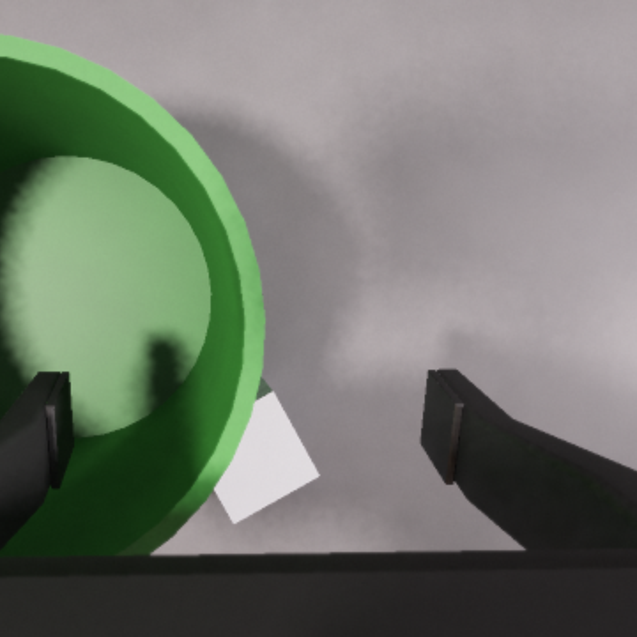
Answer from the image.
Looking down the gripper's axis, how far ahead of the tips is the cube at (264,460)? Use a full sentence.

Along where the gripper points, the separation between its tips and the cube at (264,460) is 33mm.

Looking down the gripper's axis, how far ahead of the tips is the point at (275,50)? Use a full sentence.

Along where the gripper points, the separation between its tips and the point at (275,50) is 85mm.

Does the extended centerline of the gripper come within 15mm of the cube at (264,460)?

No

I'd like to know the vertical offset, gripper frame, from my fingers' line to the point at (275,50). Use a full sentence.

In end-effector coordinates, the vertical delta from the gripper's pointing axis to the point at (275,50) is 71mm up.

Relative to my gripper, is the point at (275,50) on the left or the right? Use a full sentence.

To bring the tool in line with the point at (275,50), nudge it right.

